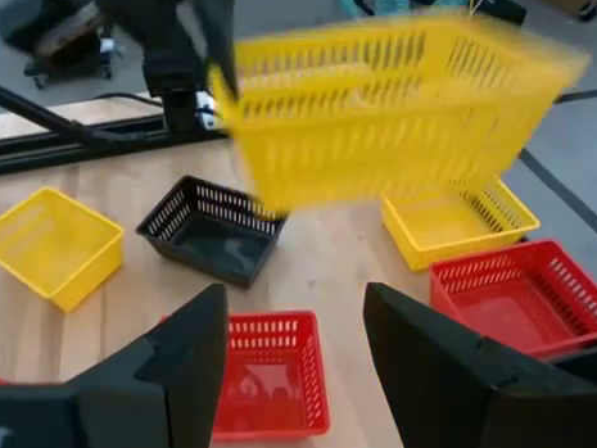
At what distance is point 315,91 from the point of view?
282 mm

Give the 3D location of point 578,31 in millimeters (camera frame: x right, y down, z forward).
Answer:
(1799, -1247, 2898)

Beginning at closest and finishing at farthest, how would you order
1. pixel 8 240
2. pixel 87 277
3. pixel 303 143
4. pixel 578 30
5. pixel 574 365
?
pixel 303 143 → pixel 574 365 → pixel 87 277 → pixel 8 240 → pixel 578 30

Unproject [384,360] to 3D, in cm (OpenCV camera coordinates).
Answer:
(1.9, 3.0, 9.5)

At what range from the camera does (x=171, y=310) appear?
1.498 feet

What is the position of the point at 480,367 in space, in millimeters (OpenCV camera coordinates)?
(28, 22, 66)

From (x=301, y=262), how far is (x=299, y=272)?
0.016 m

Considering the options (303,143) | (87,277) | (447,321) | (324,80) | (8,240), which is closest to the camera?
(447,321)

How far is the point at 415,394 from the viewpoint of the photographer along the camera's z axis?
0.082 metres

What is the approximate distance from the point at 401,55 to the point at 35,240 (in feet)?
1.577

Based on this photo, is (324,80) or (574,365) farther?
(574,365)

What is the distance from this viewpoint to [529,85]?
20.8 cm

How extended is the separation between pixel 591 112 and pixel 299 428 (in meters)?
2.474

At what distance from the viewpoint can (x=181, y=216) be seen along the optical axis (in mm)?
536

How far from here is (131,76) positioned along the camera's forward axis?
7.988ft

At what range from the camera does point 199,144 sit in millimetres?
668

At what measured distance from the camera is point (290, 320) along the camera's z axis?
402 mm

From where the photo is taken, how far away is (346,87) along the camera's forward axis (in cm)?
28.6

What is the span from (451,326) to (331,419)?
13.62 inches

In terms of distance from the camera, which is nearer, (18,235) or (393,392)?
(393,392)

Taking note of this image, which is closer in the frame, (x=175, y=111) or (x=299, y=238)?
(x=299, y=238)

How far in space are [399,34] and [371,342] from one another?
0.237 metres

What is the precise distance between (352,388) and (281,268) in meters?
0.159
